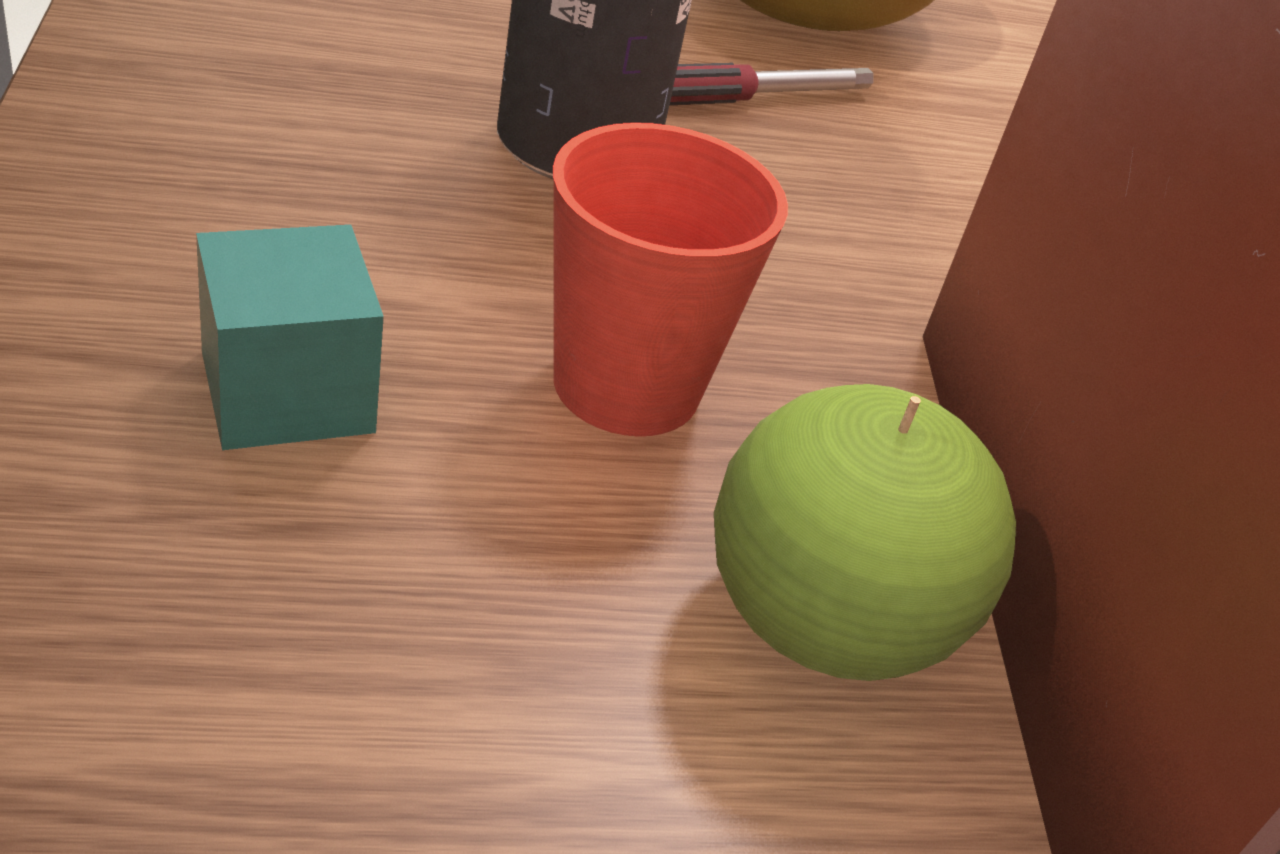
<question>Camera distance of the cube?
1. 9 inches
2. 15 inches</question>
<answer>2</answer>
<question>length the cup please
1. 4 inches
2. 2 inches</question>
<answer>1</answer>
<question>distance camera the cup
1. 15 inches
2. 28 inches</question>
<answer>1</answer>
